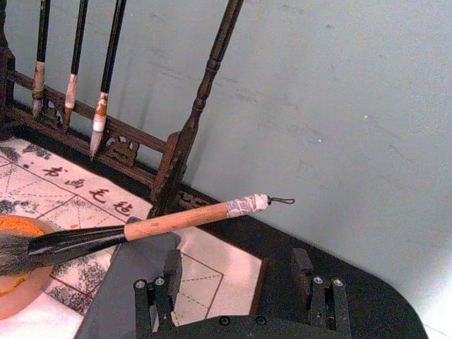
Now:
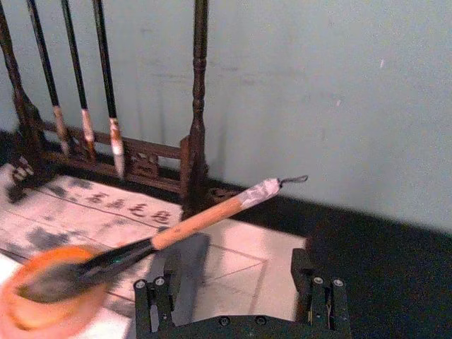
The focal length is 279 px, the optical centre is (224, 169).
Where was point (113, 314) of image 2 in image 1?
[54, 302]
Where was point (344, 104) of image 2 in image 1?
[324, 143]
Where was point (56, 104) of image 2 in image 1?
[42, 59]
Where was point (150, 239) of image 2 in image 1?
[123, 227]
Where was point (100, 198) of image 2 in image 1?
[59, 173]
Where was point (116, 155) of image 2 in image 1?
[95, 131]
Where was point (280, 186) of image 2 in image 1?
[269, 204]
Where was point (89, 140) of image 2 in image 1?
[68, 107]
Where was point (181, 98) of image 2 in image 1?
[171, 93]
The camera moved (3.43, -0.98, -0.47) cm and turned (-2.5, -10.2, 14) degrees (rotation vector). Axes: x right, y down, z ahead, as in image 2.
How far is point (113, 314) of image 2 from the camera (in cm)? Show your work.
Same point in image 1: (54, 302)
Lens distortion: small
Corrected for the turn = (54, 302) rotated by (2.5, 10.2, -14) degrees = (149, 306)
Parallax in x = 149 - 113 = 36 px
Pixels from centre = 149 - 224 = -75 px
Depth = (focal length * move right - pixels from centre * move ahead) / parallax = (279 * 3.43 - (-75) * (-0.47)) / 36 = (956.97 - 35.25) / 36 = 921.72 / 36 = 25.6 cm
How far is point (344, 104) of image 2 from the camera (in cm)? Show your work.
Same point in image 1: (324, 143)
Lens distortion: small
Corrected for the turn = (324, 143) rotated by (2.5, 10.2, -14) degrees = (373, 96)
Parallax in x = 373 - 344 = 29 px
Pixels from centre = 373 - 224 = 149 px
Depth = (focal length * move right - pixels from centre * move ahead) / parallax = (279 * 3.43 - 149 * (-0.47)) / 29 = (956.97 - (-70.03)) / 29 = 1027 / 29 = 35.4 cm
